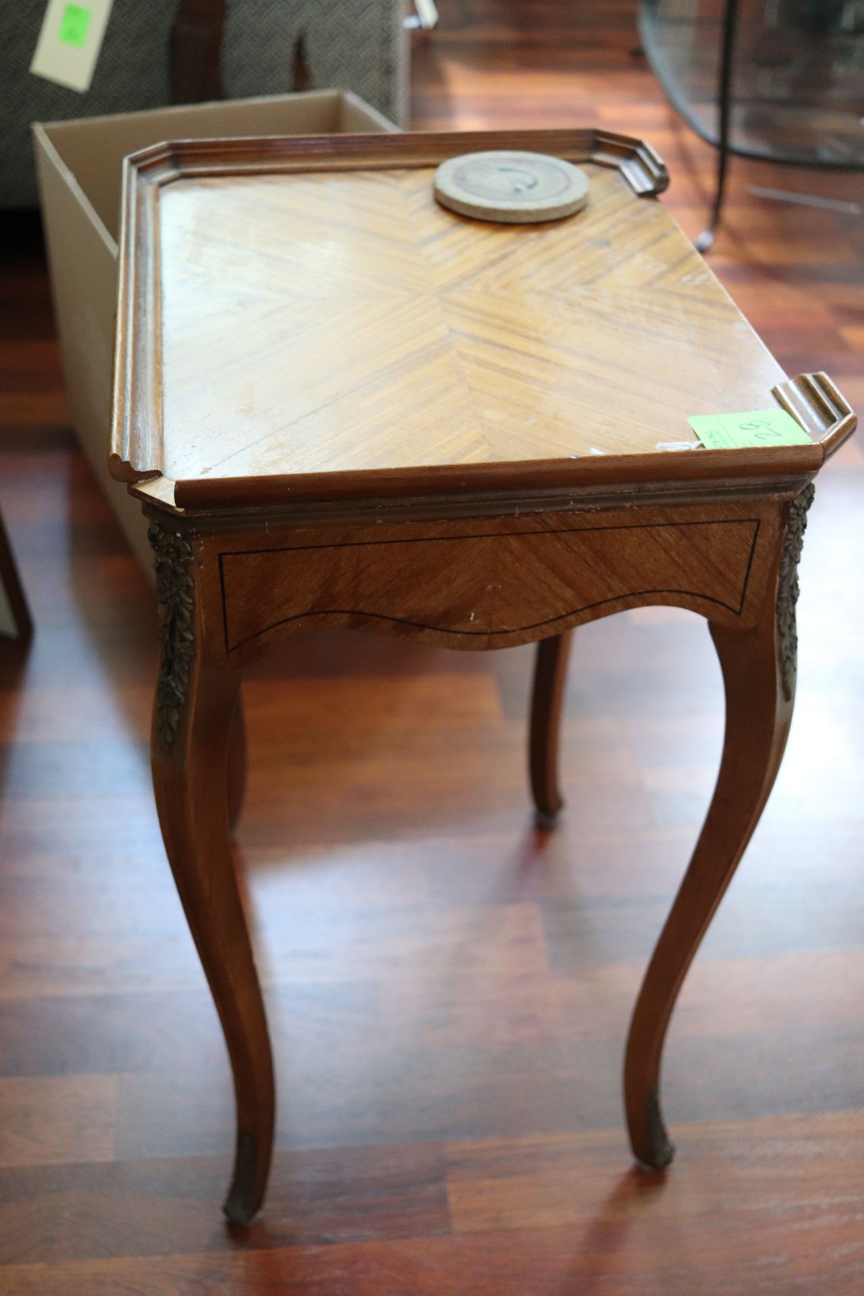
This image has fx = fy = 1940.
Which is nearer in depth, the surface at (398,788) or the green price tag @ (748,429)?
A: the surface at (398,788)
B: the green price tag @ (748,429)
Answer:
B
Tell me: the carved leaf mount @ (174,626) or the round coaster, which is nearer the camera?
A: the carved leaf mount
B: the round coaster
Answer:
A
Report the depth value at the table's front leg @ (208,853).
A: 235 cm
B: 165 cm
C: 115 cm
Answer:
C
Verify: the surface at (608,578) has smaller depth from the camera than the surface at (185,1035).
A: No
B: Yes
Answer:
B
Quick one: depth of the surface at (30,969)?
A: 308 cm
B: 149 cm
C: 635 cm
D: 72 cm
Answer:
B
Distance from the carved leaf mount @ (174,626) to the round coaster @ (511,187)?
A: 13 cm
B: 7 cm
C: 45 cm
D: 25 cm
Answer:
C
